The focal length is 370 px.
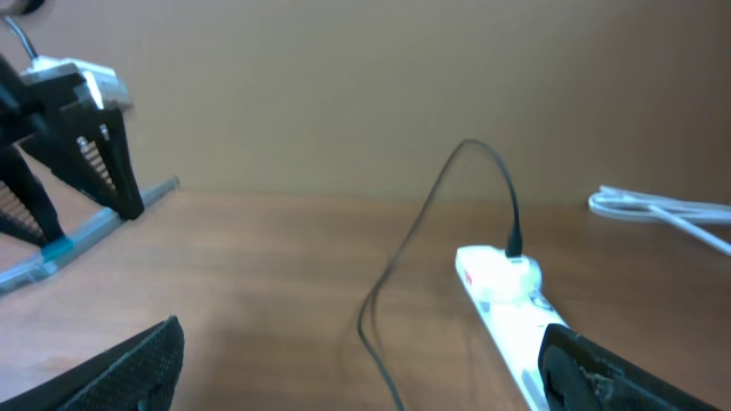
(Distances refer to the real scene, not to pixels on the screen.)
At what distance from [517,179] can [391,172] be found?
212mm

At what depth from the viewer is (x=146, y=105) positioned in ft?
2.03

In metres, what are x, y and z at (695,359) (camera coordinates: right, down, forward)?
(0.296, 0.137, 0.327)

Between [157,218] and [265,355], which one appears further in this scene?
[157,218]

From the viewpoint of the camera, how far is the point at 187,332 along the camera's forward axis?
1.168 feet

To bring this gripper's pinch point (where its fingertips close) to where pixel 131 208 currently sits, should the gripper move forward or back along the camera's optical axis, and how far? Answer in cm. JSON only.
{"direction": "forward", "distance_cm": 16.0}

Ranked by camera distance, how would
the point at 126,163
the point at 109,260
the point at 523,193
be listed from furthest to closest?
1. the point at 523,193
2. the point at 109,260
3. the point at 126,163

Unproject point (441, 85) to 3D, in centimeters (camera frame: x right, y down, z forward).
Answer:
(12.1, -18.2, 56.3)

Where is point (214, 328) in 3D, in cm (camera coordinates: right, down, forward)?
(-14.5, 12.1, 36.2)

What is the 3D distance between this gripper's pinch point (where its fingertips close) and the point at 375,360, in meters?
0.25

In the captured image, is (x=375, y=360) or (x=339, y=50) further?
(x=339, y=50)

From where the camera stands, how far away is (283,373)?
0.31m

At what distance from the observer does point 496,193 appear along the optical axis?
631 mm

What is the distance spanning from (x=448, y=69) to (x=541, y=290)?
0.34 meters

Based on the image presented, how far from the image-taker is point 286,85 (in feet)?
1.92

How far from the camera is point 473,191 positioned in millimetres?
633

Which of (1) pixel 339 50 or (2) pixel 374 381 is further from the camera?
(1) pixel 339 50

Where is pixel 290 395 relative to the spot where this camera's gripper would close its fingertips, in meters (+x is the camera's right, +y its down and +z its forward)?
(-0.057, 0.118, 0.200)

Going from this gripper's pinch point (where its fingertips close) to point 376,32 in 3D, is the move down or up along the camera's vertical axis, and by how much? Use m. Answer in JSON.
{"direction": "up", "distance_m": 0.286}

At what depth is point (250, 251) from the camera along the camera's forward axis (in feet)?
1.61

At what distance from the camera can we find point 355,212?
59.4cm

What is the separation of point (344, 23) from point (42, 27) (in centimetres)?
47.9

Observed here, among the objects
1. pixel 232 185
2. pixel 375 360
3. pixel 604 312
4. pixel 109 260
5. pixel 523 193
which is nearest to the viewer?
pixel 375 360

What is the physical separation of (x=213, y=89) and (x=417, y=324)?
0.48 metres

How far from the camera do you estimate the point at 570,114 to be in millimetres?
565

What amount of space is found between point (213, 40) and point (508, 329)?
562 mm

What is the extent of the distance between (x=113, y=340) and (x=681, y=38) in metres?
0.78
